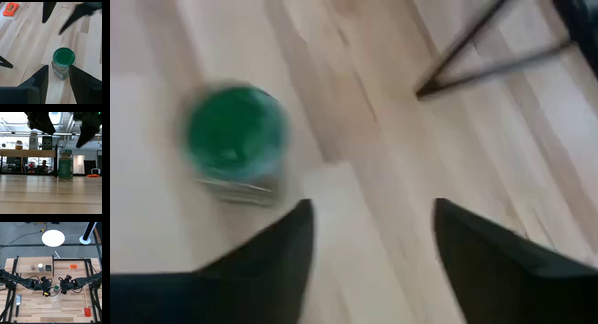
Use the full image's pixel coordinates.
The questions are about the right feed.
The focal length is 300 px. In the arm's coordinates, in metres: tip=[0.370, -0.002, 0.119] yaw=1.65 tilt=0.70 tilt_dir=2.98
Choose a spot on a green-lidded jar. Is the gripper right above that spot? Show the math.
Green-lidded jar: pixel (235, 143)
Going straight down, the gripper lands at: (330, 235)
Gap right in the image ≈ -0.056 m
Gap up in the image ≈ 0.029 m
Image right, in the arm's axes = (cos(yaw), sin(yaw)) = (cos(1.65), sin(1.65)) = (-0.079, 0.997)
Image up, in the arm's axes = (-sin(yaw), cos(yaw)) = (-0.997, -0.079)
Move = gap right × image right + gap up × image up = -0.056 × (-0.079, 0.997) + 0.029 × (-0.997, -0.079) = (-0.024, -0.058) m
Goal = tip + move = (0.370, -0.002) + (-0.024, -0.058) = (0.346, -0.060) m
Distance to move = √((-0.024)² + (-0.058)²) = 0.063 m
Lined up (within 0.02 m)? 0.063 ≥ 0.02, so no
